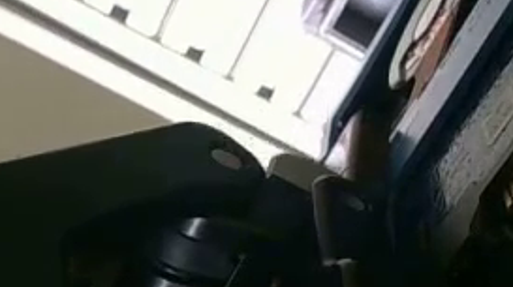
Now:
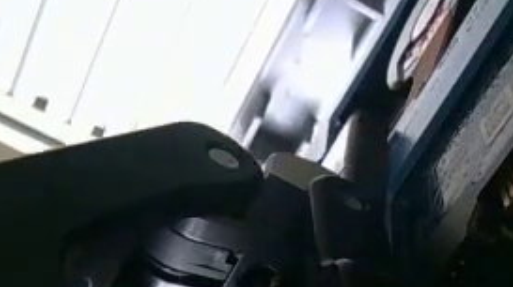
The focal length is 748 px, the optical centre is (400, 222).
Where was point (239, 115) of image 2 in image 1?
out of view
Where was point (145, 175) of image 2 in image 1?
on the gripper
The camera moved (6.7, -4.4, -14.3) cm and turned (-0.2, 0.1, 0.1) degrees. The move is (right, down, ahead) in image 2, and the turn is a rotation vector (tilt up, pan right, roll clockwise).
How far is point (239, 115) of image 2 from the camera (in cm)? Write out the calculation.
In image 1: out of view, so can't triangulate
Depth by eye: about 49.5 cm
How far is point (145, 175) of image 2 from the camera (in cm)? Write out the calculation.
In image 1: it moves with the camera, so can't triangulate
Depth by eye: about 9.8 cm
